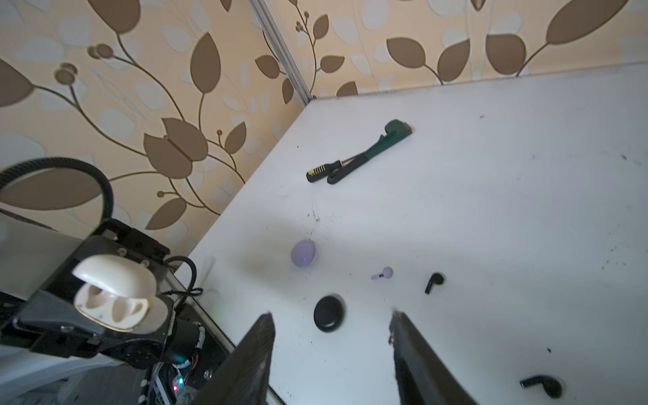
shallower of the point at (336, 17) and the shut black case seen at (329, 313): the shut black case seen at (329, 313)
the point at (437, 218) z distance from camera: 38.5 centimeters
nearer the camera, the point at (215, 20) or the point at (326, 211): the point at (326, 211)
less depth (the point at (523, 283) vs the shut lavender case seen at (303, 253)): the point at (523, 283)
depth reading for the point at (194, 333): 40.9 centimeters
